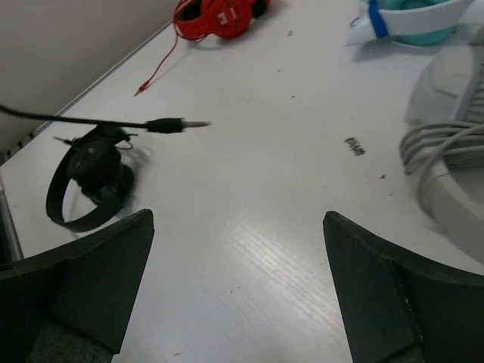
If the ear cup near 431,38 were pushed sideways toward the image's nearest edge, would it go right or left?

right

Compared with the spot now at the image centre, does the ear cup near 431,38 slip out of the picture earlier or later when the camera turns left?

earlier

